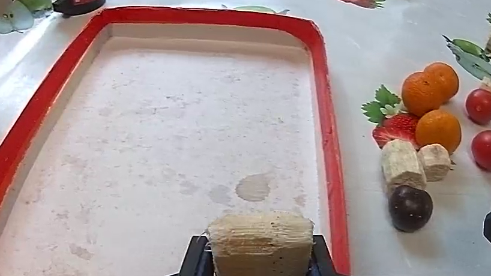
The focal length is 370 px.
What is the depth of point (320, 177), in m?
0.23
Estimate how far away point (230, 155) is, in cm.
24.0
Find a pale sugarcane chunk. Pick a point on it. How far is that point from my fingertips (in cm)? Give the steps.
Where the fingertips would meet: at (254, 247), depth ≈ 13.1 cm
Pale sugarcane chunk: at (262, 251), depth ≈ 10.2 cm
Ahead = object depth - fingertip depth = 10.2 - 13.1 = -2.9 cm
Right of the fingertips ≈ 0.2 cm
Down from the fingertips ≈ -0.6 cm
Total distance = √(ahead² + right² + down²) = √((-2.9)² + 0.2² + (-0.6)²) = 3.0 cm
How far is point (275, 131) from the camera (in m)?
0.26
